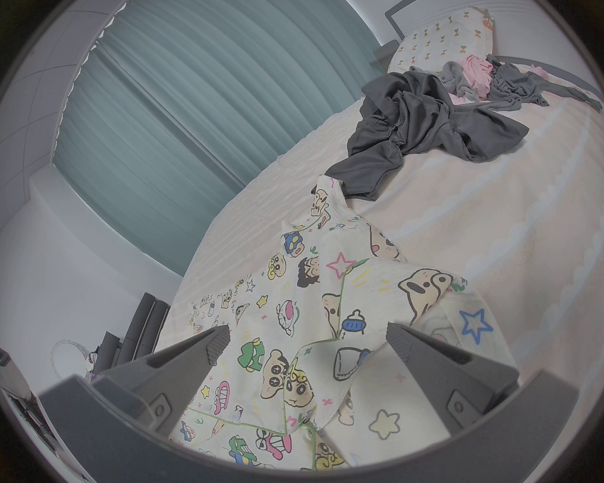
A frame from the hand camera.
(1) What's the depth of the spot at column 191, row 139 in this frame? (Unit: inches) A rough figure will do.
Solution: 43in
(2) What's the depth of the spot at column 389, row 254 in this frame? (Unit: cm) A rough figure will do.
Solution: 15cm
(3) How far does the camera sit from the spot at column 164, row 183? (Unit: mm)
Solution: 1269mm
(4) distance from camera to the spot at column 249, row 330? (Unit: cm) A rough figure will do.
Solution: 22cm
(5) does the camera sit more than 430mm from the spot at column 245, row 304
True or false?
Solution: False
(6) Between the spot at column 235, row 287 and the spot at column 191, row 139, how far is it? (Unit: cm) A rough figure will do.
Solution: 141cm
